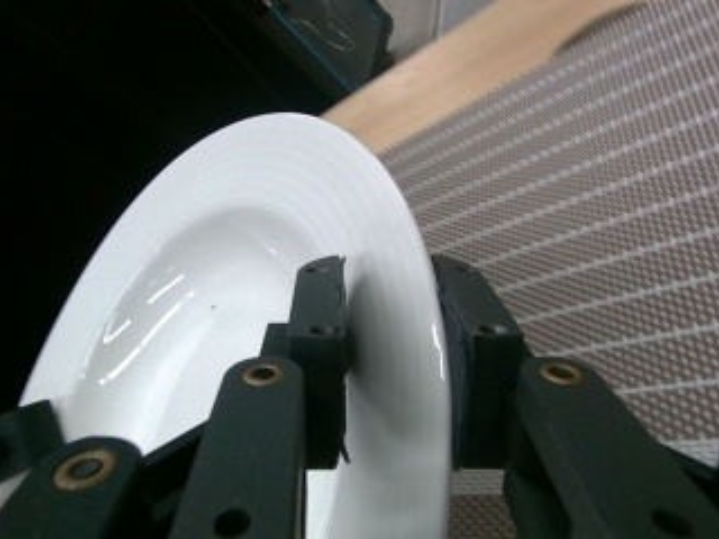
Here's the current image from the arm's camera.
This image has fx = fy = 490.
- Which of the two, the spot at pixel 439,194 or the spot at pixel 315,288, is further from the camera?
- The spot at pixel 439,194
- Less than 20 centimeters between the lens and the spot at pixel 549,218? Yes or no?
- Yes
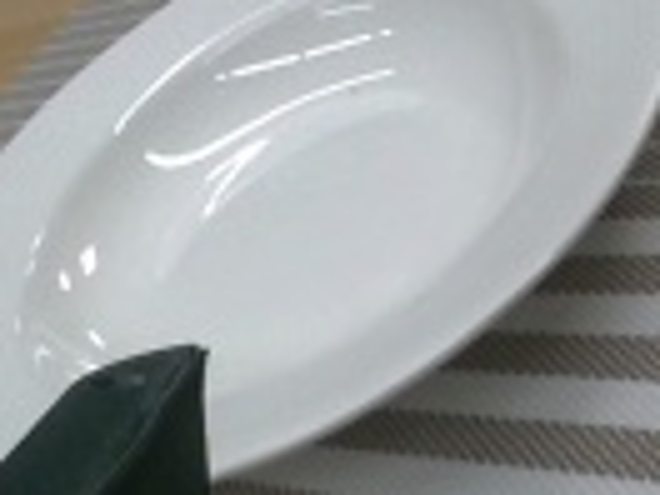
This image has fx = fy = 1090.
- Which of the two, the spot at pixel 332,402 or the spot at pixel 467,147, is further from the camera?
- The spot at pixel 467,147
- Less than 20 centimeters between the lens and the spot at pixel 177,492? Yes or no?
- Yes
